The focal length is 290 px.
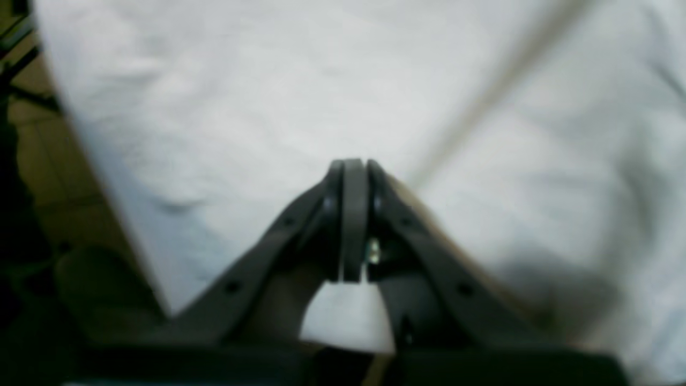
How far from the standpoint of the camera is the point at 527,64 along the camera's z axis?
0.323 feet

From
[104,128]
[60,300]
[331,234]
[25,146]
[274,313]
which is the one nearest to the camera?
[274,313]

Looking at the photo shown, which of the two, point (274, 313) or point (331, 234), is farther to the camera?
point (331, 234)

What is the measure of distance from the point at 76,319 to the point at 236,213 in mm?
996

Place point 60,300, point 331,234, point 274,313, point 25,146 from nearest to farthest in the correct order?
point 274,313 < point 331,234 < point 60,300 < point 25,146

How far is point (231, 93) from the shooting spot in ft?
0.502

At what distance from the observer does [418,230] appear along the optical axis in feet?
0.278

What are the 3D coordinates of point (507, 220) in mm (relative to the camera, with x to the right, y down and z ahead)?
(65, 10, 119)

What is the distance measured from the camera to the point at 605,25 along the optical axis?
8.7 centimetres

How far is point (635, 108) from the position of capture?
0.091 metres

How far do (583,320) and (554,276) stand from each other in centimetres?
2.3

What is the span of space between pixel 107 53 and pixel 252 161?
125 mm

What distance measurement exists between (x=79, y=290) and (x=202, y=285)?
90.4 cm

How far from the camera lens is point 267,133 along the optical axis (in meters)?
0.153

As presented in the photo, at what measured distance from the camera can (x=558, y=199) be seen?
109mm

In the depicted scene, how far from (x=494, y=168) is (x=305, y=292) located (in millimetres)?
85

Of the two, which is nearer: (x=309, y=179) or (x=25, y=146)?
(x=309, y=179)

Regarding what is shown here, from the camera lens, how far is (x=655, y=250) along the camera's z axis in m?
0.101

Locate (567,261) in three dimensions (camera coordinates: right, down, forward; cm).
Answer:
(8.6, 2.6, 11.4)

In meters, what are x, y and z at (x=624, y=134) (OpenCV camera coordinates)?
(0.091, -0.020, 0.094)

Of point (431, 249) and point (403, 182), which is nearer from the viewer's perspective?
point (431, 249)

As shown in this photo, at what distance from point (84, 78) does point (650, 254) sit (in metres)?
0.331

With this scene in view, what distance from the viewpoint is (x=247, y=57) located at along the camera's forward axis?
0.463 ft
